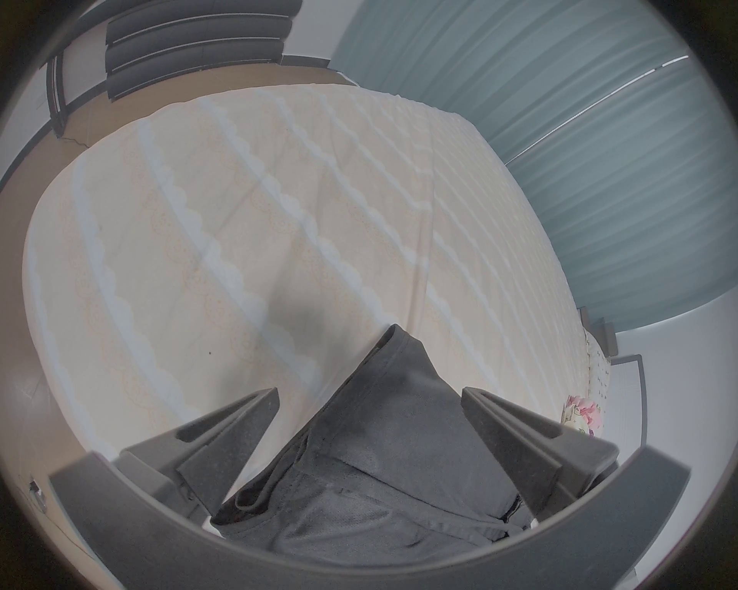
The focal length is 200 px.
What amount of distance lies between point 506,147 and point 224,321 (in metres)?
1.572

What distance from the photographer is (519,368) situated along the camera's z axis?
28.3 cm

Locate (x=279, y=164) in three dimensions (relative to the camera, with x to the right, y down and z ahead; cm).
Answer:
(-8.6, -12.8, 16.4)

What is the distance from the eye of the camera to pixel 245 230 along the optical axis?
134 millimetres

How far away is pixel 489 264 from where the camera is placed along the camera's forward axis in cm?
30.5

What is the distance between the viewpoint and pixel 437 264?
9.08 inches

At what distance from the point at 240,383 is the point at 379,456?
11.0 cm

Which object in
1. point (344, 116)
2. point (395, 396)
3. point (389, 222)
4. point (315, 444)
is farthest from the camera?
point (344, 116)

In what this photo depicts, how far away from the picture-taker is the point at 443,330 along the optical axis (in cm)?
20.6

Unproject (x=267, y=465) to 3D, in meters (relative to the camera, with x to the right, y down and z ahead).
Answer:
(-0.065, 0.110, 0.096)

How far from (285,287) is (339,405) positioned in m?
0.091

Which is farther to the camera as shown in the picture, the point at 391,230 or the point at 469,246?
the point at 469,246

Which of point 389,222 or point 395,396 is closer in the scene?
point 395,396

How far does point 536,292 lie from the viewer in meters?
0.425

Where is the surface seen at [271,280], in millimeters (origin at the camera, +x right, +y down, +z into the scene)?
(-69, -10, 135)

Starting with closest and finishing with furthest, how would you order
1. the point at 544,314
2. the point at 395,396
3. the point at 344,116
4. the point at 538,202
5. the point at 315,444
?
1. the point at 315,444
2. the point at 395,396
3. the point at 344,116
4. the point at 544,314
5. the point at 538,202

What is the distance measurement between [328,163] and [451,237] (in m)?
0.189

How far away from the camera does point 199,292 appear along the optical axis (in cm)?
10.8

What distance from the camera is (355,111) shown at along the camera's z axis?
0.253m

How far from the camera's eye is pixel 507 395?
0.247 m

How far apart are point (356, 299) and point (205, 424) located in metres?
0.132

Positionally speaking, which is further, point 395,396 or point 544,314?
point 544,314

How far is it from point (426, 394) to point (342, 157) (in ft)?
0.874
